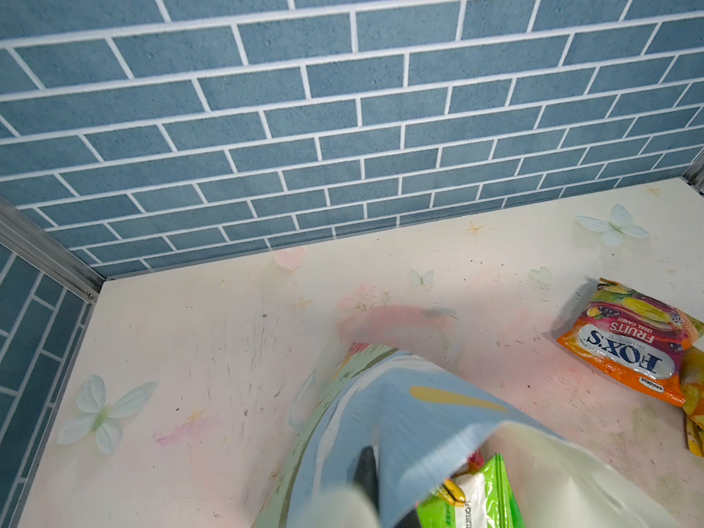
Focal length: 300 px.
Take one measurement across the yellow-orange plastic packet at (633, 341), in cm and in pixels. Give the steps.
Physical size ≈ 12.2 cm
Endpoints: (617, 379), (653, 298)
Size in the image = sqrt((653 - 617)^2 + (379 - 298)^2) = 89 px
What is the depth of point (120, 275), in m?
0.540
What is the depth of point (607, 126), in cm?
50.2
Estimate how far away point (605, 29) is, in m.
0.384
